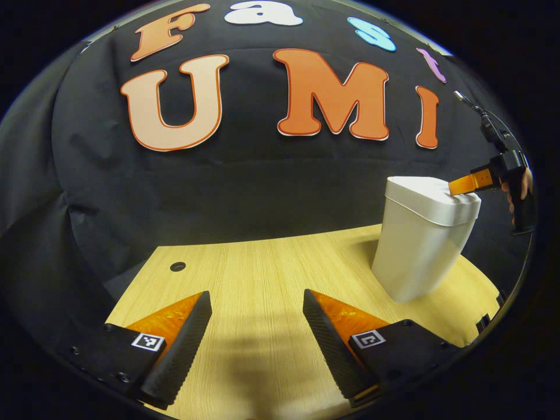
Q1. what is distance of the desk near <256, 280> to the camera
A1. ~469 mm

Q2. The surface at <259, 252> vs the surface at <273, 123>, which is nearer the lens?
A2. The surface at <273, 123>

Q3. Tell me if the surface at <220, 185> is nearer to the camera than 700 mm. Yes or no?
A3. Yes

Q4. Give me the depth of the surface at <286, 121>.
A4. ~421 mm

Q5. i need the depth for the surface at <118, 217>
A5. ~427 mm

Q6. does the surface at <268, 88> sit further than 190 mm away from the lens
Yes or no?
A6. Yes

